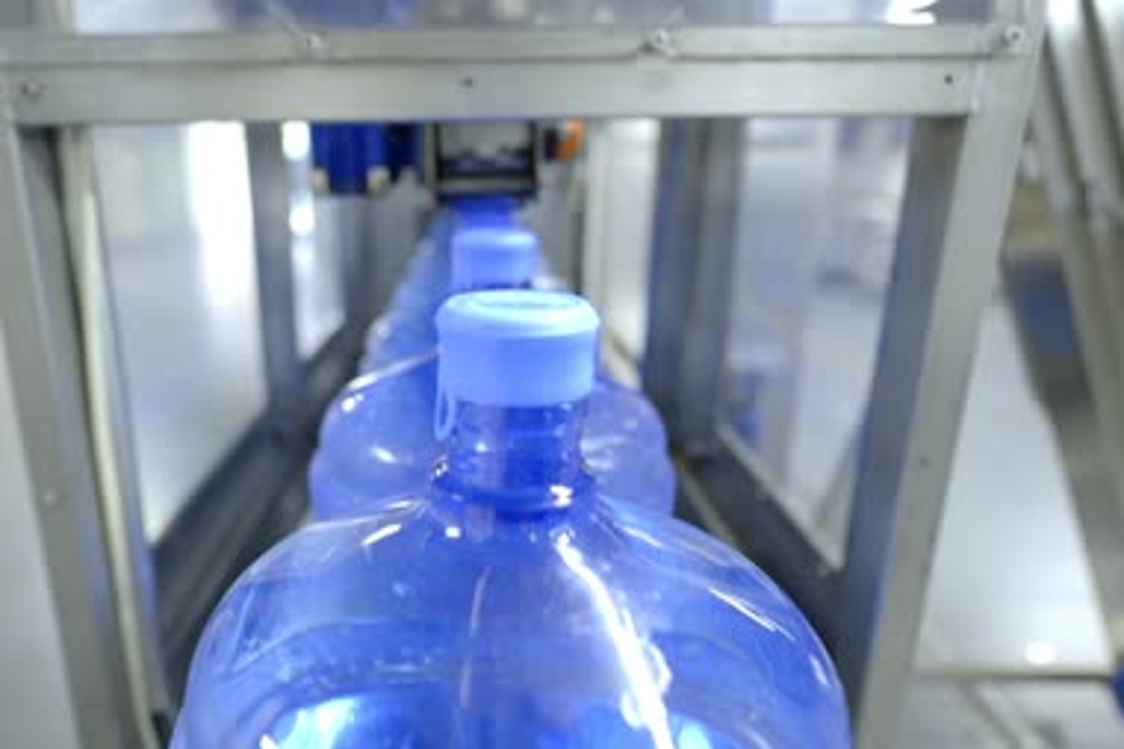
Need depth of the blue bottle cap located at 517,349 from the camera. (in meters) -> 0.34
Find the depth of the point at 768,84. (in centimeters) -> 47
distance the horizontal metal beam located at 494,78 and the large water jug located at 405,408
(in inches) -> 12
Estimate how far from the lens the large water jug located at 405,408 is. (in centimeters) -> 72
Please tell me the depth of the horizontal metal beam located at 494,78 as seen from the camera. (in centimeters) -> 47
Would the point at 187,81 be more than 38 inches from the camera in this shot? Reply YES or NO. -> NO
